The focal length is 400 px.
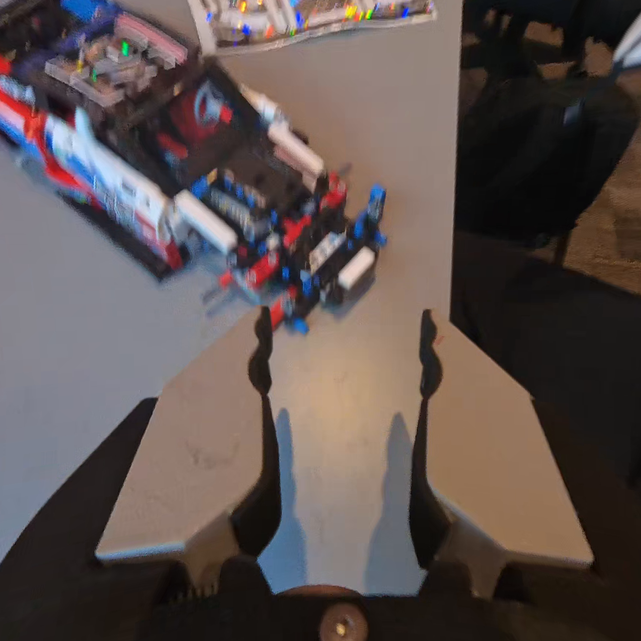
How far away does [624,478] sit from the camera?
0.279 meters

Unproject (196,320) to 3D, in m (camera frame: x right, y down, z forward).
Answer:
(-0.073, 0.001, 0.247)

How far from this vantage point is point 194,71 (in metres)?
0.235

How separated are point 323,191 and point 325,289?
62 millimetres

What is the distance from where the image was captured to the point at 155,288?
10.11 inches

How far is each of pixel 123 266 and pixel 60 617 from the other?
0.238 metres

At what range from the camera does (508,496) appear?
0.217 feet

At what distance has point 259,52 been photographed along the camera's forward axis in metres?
0.347

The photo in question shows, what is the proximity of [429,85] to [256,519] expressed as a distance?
0.355 meters

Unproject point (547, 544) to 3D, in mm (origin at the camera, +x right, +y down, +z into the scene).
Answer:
(36, 35, 59)

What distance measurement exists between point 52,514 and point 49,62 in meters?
0.263

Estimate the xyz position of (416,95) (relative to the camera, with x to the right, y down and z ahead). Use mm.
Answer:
(76, -174, 325)

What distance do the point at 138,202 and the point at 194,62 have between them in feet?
0.273

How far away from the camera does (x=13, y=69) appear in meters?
0.248

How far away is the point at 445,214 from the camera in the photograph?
27.6cm

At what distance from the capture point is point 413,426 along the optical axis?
0.711 ft

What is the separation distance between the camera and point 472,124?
805mm
